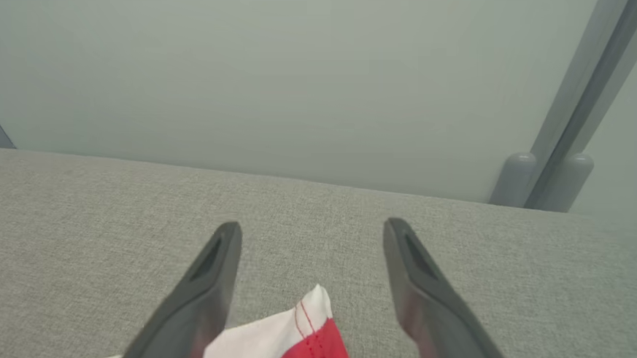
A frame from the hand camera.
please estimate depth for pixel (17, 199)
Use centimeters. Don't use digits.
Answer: twenty-five centimetres
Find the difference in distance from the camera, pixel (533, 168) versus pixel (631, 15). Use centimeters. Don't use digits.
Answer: thirteen centimetres
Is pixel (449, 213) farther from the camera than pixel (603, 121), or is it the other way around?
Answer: pixel (603, 121)
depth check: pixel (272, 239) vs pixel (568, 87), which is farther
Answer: pixel (568, 87)
